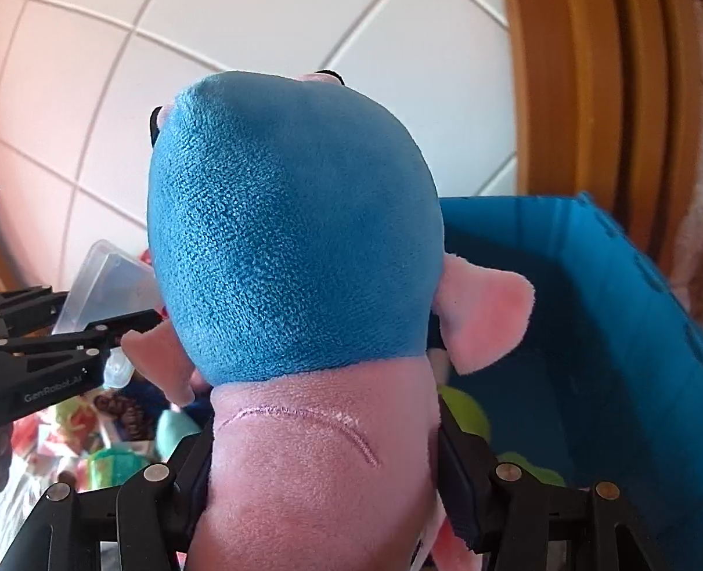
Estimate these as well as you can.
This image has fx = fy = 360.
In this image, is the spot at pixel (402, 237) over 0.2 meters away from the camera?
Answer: no
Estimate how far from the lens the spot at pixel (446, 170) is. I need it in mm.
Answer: The depth is 726 millimeters.
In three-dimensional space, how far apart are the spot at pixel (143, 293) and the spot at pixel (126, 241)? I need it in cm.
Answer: 76.2 centimeters or so.
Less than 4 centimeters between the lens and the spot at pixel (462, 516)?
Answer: no
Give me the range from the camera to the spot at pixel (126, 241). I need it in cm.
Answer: The spot at pixel (126, 241) sits about 79.9 centimeters away.
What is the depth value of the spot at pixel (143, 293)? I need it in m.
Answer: I'd say 0.200 meters.
